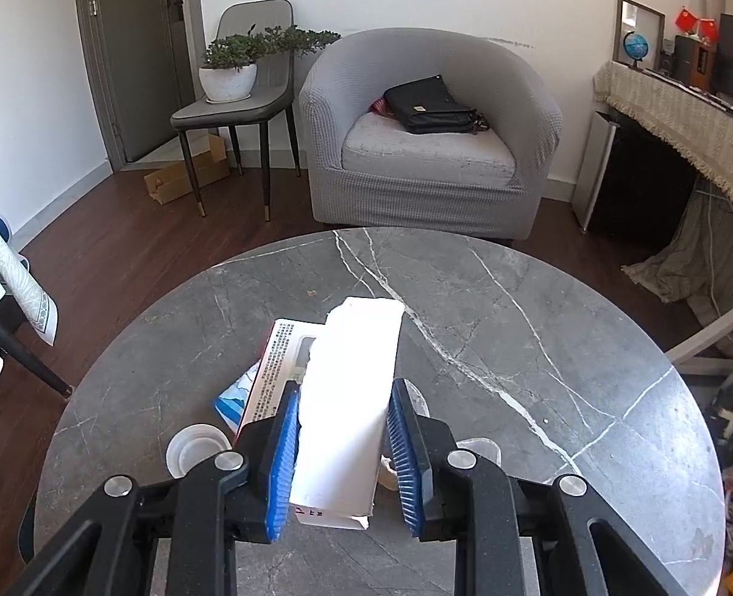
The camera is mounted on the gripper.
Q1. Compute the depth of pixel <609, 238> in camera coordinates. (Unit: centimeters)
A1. 131 cm

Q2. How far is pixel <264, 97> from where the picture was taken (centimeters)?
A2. 118 cm

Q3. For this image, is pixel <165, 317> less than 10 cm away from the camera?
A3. no

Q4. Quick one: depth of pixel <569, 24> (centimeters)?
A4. 101 cm

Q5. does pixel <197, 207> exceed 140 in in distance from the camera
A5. no

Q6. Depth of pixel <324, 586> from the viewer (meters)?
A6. 0.14 m

